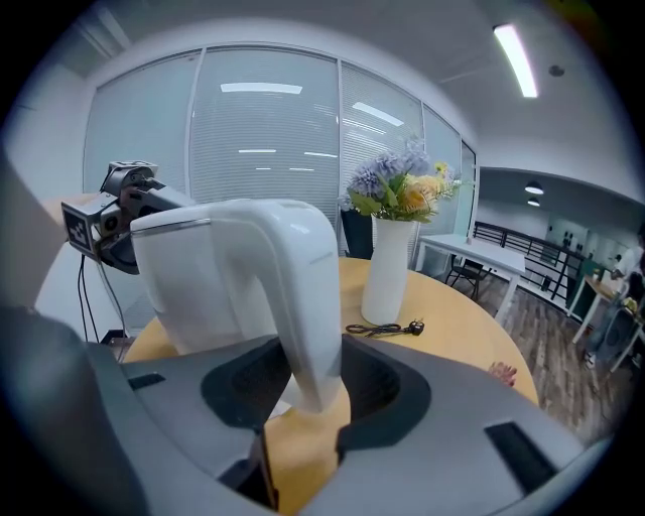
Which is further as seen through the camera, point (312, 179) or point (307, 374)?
point (312, 179)

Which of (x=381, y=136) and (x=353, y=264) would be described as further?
(x=381, y=136)

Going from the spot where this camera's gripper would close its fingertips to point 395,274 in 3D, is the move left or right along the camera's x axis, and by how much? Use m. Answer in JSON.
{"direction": "right", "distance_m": 0.154}

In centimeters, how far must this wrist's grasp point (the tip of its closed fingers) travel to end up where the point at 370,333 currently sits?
23.6

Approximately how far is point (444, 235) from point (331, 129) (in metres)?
1.732

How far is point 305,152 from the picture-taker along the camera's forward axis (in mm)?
960

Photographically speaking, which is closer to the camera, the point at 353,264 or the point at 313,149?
the point at 353,264

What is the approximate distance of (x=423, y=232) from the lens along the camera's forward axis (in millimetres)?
1680

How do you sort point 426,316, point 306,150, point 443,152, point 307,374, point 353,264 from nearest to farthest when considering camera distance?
point 307,374 → point 426,316 → point 353,264 → point 306,150 → point 443,152

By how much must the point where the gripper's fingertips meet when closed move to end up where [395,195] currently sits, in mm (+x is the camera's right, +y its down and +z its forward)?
(117, -149, 96)

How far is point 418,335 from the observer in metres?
0.283

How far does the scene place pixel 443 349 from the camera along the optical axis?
0.236 m

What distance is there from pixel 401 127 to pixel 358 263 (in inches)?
60.60

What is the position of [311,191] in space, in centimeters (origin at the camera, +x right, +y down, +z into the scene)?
(-6.9, -50.9, 107.9)

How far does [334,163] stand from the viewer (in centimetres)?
105.7

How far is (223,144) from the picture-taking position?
746mm

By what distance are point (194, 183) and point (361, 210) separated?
1101mm

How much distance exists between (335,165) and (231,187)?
77.2cm

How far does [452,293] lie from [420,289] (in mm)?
121

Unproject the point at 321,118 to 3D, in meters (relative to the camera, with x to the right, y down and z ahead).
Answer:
(0.007, -1.064, 0.898)

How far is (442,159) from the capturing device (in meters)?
1.461

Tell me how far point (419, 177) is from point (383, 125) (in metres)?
1.504

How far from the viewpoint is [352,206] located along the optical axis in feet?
0.956

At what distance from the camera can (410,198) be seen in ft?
0.631

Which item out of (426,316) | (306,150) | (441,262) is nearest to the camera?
(426,316)

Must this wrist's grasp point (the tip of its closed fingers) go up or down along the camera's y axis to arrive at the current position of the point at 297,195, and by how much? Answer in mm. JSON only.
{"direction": "up", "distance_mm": 526}

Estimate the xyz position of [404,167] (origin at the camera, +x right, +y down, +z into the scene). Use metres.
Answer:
(0.106, -0.117, 0.161)
